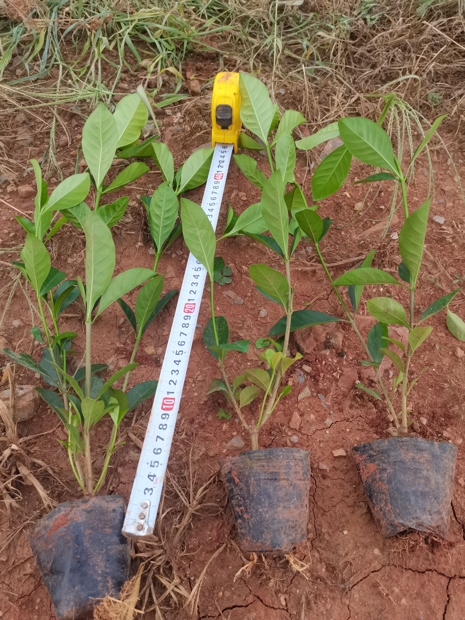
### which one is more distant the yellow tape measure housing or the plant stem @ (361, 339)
the yellow tape measure housing

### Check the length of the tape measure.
20.3 inches

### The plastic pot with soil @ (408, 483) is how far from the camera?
20.1 inches

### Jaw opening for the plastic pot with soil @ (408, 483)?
4.0 inches

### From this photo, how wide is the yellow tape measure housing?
1.4 inches

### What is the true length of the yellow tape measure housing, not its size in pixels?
3.6 inches

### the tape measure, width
1.0 inches

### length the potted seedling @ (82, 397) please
18.9 inches

